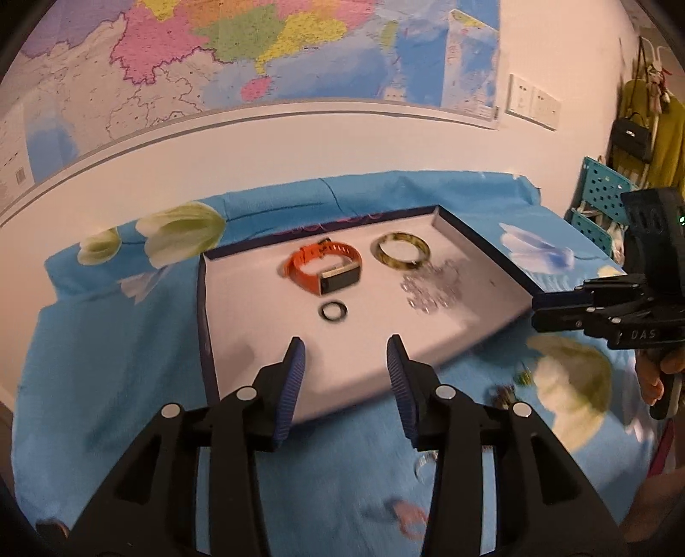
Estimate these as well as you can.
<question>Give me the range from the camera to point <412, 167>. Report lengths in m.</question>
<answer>I'd estimate 0.390 metres.</answer>
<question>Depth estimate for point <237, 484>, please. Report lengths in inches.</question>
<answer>1.7 inches from the camera.</answer>
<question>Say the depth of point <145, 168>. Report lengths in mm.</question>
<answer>Point <145, 168> sits about 238 millimetres away.</answer>
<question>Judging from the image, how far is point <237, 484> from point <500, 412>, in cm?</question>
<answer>Roughly 7.8 centimetres.</answer>
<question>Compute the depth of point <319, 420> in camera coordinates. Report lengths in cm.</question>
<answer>It's roughly 14.1 centimetres from the lens.</answer>
